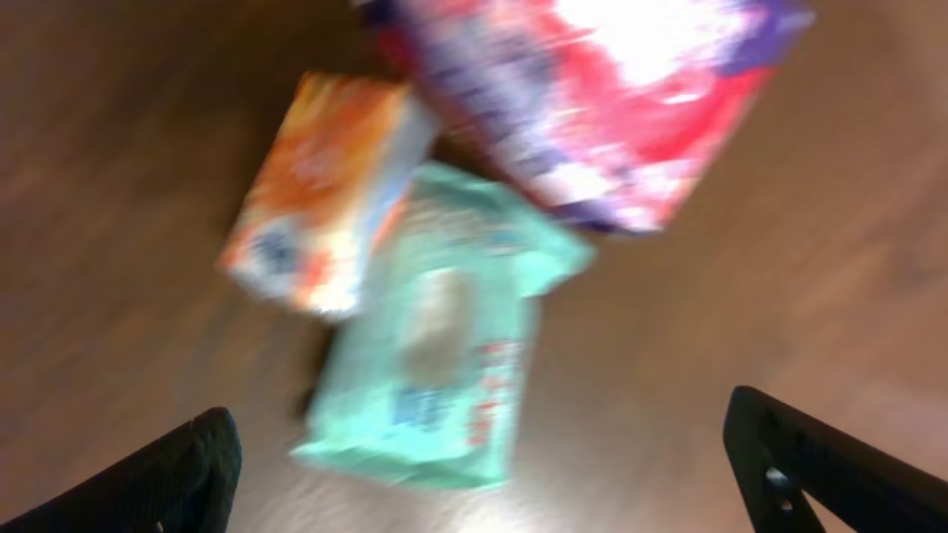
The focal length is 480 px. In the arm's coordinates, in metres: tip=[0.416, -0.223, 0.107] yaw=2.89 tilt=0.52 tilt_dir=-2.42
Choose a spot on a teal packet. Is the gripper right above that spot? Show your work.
Teal packet: at (416, 406)
Spot straight below the gripper: (401, 360)
Gap right in the picture: about 0.005 m
Gap up in the picture: about -0.017 m
Picture right, in the arm's axes = (cos(yaw), sin(yaw)) = (cos(2.89), sin(2.89)) = (-0.969, 0.249)
Picture up, in the arm's axes = (-sin(yaw), cos(yaw)) = (-0.249, -0.969)
Move = gap right * picture right + gap up * picture up = 0.005 * (-0.969, 0.249) + (-0.017) * (-0.249, -0.969) = (-0.001, 0.018) m
Target = tip + move = (0.416, -0.223) + (-0.001, 0.018) = (0.415, -0.205) m
Length of the move = sqrt((-0.001)^2 + 0.018^2) = 0.018 m
Lined up (within 0.02 m)? 0.018 < 0.02, so yes
